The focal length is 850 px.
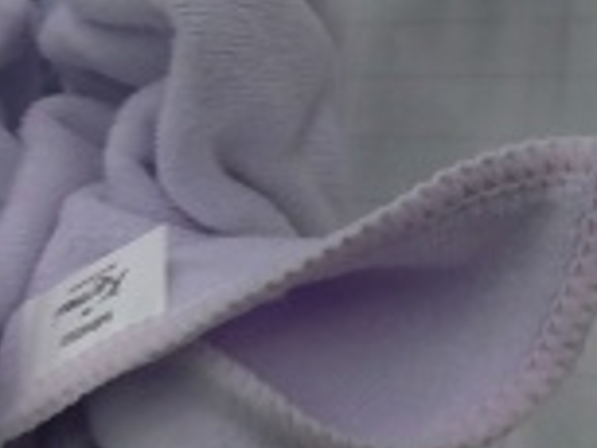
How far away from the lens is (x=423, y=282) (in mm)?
103

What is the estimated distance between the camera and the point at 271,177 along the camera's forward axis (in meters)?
0.144

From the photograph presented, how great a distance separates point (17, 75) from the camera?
0.550 feet

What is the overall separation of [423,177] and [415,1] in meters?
0.060

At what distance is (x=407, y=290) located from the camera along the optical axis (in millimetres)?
101

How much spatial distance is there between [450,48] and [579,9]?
0.034m

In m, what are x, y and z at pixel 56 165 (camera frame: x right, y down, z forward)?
(-0.049, -0.012, 0.168)

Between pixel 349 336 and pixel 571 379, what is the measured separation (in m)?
0.089

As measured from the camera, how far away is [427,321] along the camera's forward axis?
0.103 m

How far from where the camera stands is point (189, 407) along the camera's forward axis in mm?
105

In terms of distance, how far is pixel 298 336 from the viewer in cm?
10.4

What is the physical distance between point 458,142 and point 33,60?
0.336 ft

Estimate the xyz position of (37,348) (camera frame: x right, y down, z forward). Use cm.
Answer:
(-3.6, 1.7, 11.5)

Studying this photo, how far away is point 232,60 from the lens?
133mm
